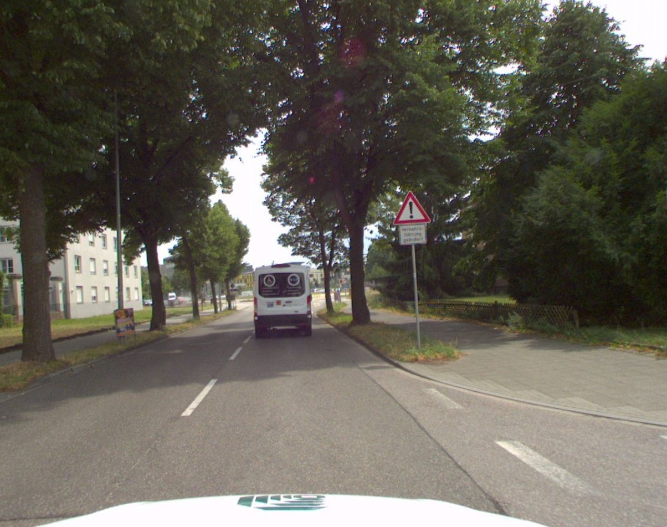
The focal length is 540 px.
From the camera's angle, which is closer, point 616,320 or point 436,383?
point 436,383

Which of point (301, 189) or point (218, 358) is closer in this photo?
point (218, 358)

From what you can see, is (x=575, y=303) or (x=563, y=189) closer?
(x=563, y=189)

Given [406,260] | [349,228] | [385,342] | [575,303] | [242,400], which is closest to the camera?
[242,400]

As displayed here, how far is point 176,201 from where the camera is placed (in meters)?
22.7

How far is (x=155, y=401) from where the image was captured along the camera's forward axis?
7.54m

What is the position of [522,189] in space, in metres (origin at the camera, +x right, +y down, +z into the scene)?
(7.35, -2.88, 22.61)

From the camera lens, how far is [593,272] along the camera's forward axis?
13958 mm

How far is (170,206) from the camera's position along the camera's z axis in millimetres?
21754

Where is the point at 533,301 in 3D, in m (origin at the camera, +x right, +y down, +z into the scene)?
(5.83, 1.13, 16.75)

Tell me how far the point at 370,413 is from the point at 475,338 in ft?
28.6

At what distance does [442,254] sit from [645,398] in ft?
127

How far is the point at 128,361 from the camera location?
43.8 feet

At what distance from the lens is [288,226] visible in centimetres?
3414

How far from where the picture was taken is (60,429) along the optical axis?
236 inches

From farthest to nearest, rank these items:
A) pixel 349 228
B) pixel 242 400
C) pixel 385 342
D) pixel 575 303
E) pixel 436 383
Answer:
pixel 349 228 > pixel 575 303 > pixel 385 342 > pixel 436 383 > pixel 242 400

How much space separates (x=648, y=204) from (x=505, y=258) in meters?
7.82

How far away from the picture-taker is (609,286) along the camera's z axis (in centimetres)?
1492

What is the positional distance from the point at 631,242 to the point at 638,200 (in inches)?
85.7

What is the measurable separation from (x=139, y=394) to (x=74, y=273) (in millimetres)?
40967

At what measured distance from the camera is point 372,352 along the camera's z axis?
44.1ft

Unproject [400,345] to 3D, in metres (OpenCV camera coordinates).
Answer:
(1.53, 1.98, 13.22)

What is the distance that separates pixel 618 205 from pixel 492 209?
902 centimetres
